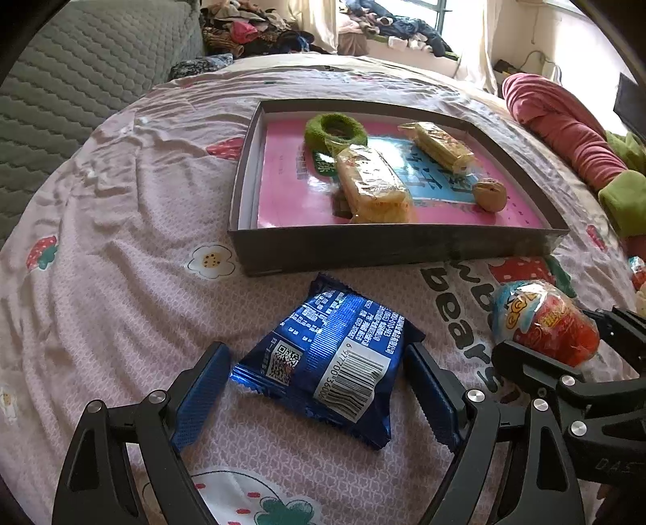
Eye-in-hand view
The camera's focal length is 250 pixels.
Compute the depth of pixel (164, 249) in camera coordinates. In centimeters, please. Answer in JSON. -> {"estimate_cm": 14.8}
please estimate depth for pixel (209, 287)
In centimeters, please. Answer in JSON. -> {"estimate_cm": 13.6}
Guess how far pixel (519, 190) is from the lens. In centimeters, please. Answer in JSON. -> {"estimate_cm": 21.4}
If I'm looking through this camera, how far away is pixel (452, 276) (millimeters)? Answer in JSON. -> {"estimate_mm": 152}
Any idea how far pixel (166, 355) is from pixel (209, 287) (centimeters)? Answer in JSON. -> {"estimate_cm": 4.7}
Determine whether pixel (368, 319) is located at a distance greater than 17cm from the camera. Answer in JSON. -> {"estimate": false}
